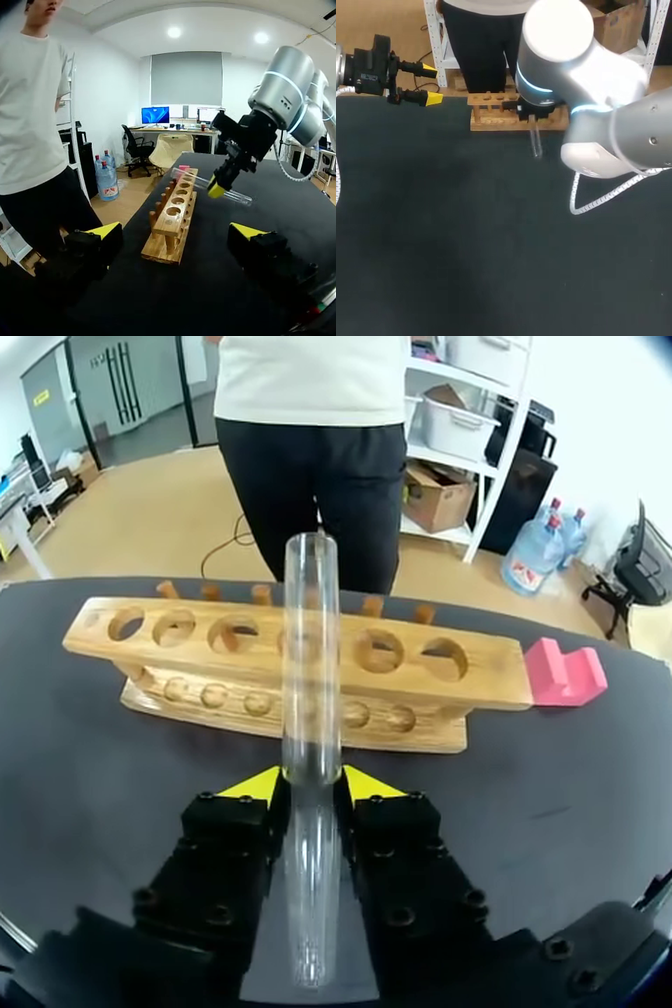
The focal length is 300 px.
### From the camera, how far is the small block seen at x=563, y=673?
roughly 7.1 inches

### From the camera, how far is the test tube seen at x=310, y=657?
roughly 4.0 inches

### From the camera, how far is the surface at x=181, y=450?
roughly 87.6 inches

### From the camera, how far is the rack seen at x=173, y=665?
roughly 4.5 inches

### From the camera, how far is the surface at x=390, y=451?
roughly 15.7 inches

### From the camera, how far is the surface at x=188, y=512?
roughly 61.6 inches

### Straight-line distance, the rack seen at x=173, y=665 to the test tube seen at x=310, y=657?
roughly 2.4 inches

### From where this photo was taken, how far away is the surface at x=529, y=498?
roughly 44.3 inches

